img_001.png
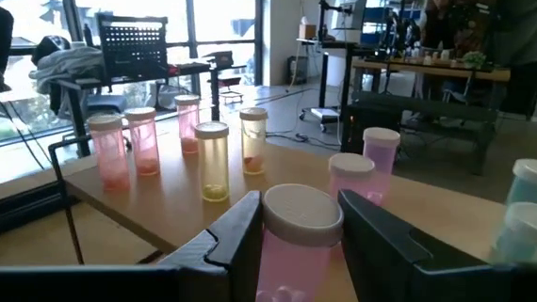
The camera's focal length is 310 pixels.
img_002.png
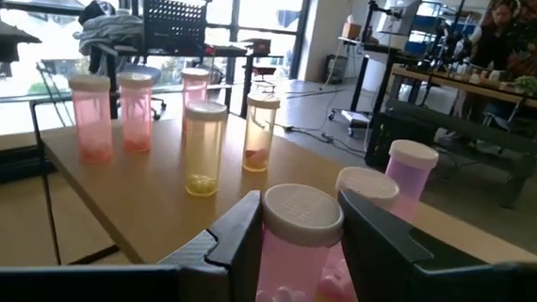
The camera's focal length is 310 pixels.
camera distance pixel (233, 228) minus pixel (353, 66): -548 cm
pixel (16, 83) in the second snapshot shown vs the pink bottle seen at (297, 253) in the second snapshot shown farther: pixel (16, 83) in the second snapshot shown
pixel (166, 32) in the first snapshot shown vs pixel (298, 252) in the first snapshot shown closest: pixel (298, 252) in the first snapshot shown
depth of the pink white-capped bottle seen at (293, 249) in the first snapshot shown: 9 cm
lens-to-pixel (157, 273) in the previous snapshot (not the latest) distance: 4 cm
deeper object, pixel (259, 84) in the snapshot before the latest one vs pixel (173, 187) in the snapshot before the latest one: pixel (259, 84) in the snapshot before the latest one
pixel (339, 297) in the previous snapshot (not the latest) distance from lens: 16 cm
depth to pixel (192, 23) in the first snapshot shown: 426 cm
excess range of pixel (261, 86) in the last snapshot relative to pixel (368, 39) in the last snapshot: 135 cm
